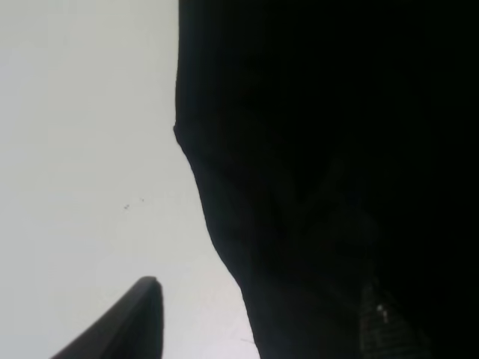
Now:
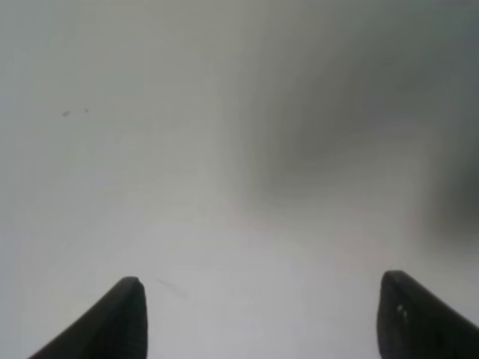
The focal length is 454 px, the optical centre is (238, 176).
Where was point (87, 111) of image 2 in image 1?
[144, 201]
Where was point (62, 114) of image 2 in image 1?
[126, 209]
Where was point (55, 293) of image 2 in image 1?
out of view
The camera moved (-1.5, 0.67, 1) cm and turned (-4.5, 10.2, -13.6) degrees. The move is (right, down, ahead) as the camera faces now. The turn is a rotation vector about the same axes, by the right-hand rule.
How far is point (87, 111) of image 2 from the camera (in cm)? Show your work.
In image 1: (144, 201)
Lens distortion: small
Without the rotation = (144, 201) rotated by (4.5, -10.2, 13.6) degrees = (57, 132)
Shift in x = 57 - 87 = -30 px
Pixels from centre = 57 - 238 = -181 px
Depth = (focal length * move right - pixels from centre * move ahead) / shift = (454 * (-1.5) - (-181) * 1) / (-30) = (-681 - (-181)) / (-30) = -500 / (-30) = 16.7 cm
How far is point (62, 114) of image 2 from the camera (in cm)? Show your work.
In image 1: (126, 209)
Lens distortion: small
Without the rotation = (126, 209) rotated by (4.5, -10.2, 13.6) degrees = (35, 136)
Shift in x = 35 - 62 = -27 px
Pixels from centre = 35 - 238 = -203 px
Depth = (focal length * move right - pixels from centre * move ahead) / shift = (454 * (-1.5) - (-203) * 1) / (-27) = (-681 - (-203)) / (-27) = -478 / (-27) = 17.7 cm
